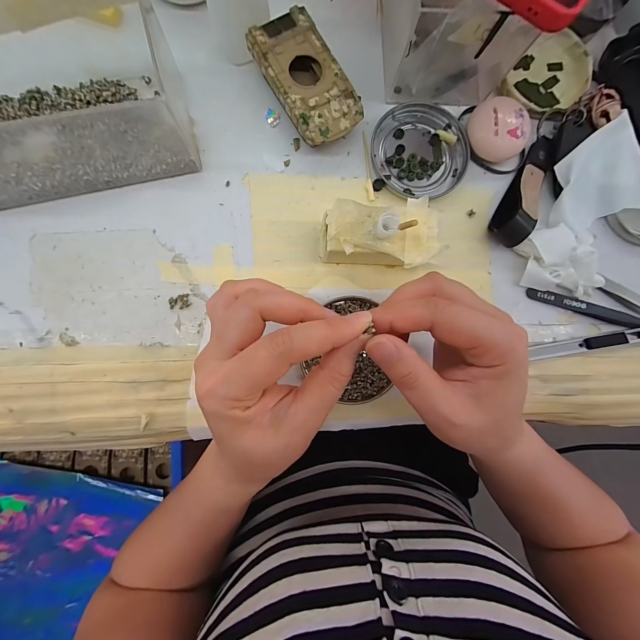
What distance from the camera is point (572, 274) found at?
9.19 inches

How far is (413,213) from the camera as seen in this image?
0.205 meters

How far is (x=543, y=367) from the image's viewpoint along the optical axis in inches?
9.23

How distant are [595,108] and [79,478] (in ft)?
2.509

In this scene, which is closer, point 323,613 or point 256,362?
point 256,362

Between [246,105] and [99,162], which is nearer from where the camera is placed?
[99,162]

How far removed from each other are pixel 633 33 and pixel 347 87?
24.0 centimetres

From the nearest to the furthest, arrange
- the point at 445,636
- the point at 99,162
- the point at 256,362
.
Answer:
the point at 256,362, the point at 445,636, the point at 99,162

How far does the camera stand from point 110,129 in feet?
0.692

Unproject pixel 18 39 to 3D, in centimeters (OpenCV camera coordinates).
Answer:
(-19.4, -18.0, 18.6)

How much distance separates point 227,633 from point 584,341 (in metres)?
0.318

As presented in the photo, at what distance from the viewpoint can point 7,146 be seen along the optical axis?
21.5 cm

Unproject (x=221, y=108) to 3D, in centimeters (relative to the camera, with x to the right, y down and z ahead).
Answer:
(-7.9, -17.1, 23.4)

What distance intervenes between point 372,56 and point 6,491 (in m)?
0.756

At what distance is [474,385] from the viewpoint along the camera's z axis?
151 mm

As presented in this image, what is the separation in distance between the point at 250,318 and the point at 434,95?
0.821ft

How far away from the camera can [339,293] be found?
0.748 feet

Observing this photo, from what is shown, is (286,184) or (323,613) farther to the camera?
(286,184)

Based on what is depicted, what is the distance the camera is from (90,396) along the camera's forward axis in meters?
0.205

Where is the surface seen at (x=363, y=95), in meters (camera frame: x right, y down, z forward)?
(0.037, -0.192, 0.247)

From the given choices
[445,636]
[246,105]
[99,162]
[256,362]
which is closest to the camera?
[256,362]

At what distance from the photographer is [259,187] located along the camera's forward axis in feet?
0.758

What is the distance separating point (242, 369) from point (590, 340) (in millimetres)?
274
